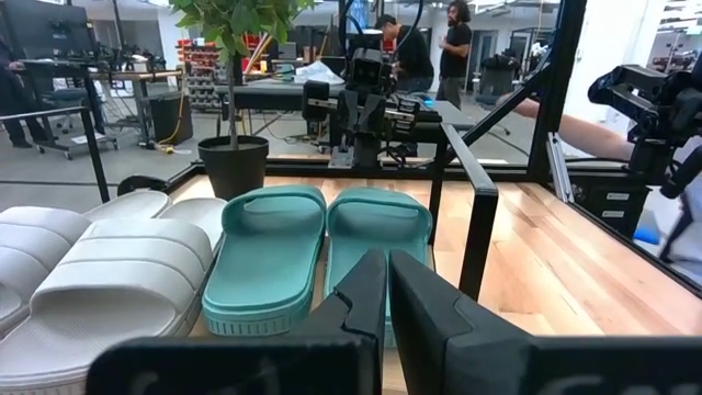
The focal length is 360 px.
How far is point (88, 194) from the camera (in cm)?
227.6
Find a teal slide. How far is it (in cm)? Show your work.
Location: (378, 219)
Opposite edges: (330, 241), (427, 245)
Size in the image = sqrt((427 - 330)^2 + (245 - 241)^2) = 97 px
Actual size ≈ 8.8 cm
Distance from the camera = focal length * actual size / size in the image = 360 * 8.8 / 97 = 32.7 cm
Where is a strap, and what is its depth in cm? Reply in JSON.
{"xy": [149, 279], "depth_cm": 26.3}
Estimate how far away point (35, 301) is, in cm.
25.9
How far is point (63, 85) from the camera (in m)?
3.748
